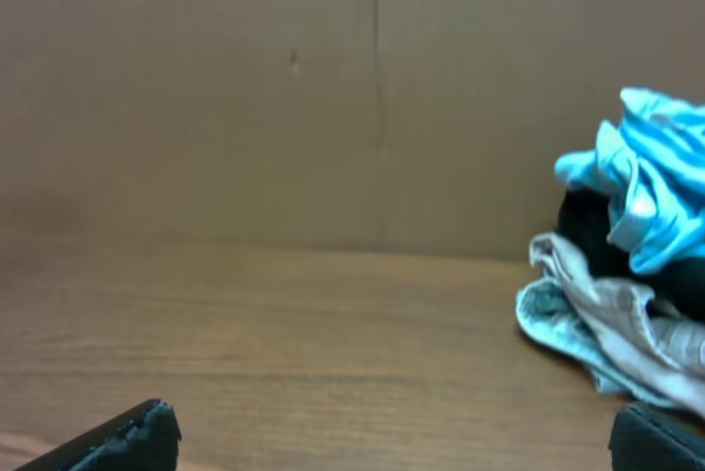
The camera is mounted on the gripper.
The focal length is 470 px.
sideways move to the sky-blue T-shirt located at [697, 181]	21.2 cm right
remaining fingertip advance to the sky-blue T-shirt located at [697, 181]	24.6 cm
